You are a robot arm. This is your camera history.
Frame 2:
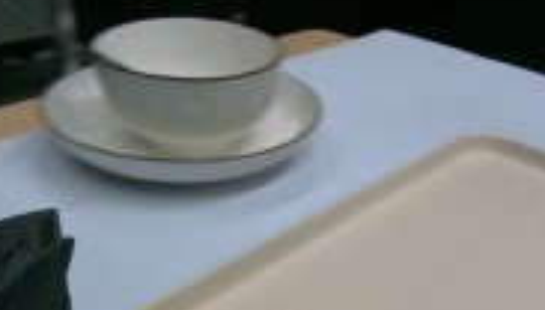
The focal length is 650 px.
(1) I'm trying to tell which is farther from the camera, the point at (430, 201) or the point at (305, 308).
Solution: The point at (430, 201)
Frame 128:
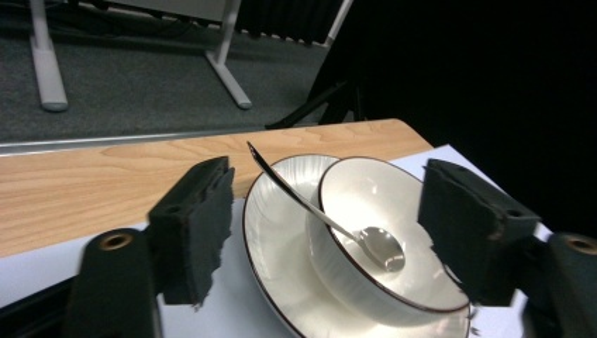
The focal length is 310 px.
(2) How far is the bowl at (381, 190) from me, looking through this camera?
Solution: About 23.2 cm
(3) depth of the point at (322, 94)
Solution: About 147.6 cm
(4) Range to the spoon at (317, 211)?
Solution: About 17.0 cm
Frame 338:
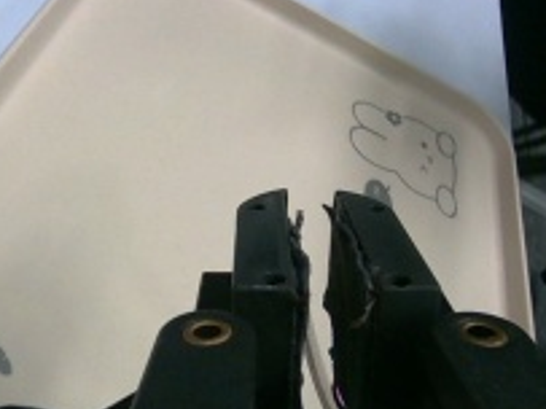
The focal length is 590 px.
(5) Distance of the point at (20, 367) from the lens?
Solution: About 18.0 cm
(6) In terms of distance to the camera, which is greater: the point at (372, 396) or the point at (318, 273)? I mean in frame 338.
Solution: The point at (318, 273)
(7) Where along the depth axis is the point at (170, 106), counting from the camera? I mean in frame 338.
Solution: About 27.3 cm
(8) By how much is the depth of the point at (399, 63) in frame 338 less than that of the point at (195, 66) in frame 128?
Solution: 125.6 cm
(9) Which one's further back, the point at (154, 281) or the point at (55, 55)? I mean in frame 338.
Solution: The point at (55, 55)
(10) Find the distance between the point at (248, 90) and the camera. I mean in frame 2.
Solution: About 38.3 cm
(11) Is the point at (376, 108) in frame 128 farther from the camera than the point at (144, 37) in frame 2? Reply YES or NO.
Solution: YES
